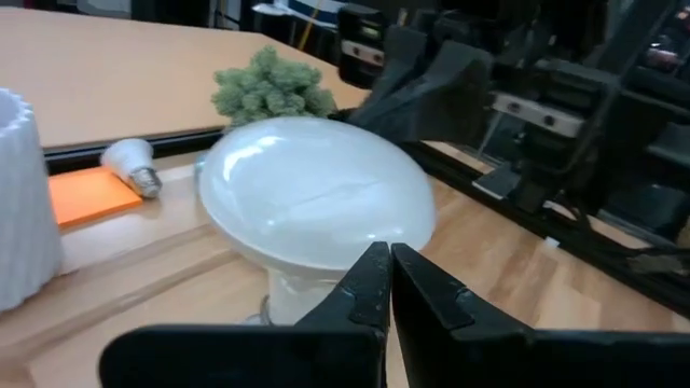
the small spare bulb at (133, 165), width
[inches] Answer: 2.4 in.
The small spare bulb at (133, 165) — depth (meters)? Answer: 0.351 m.
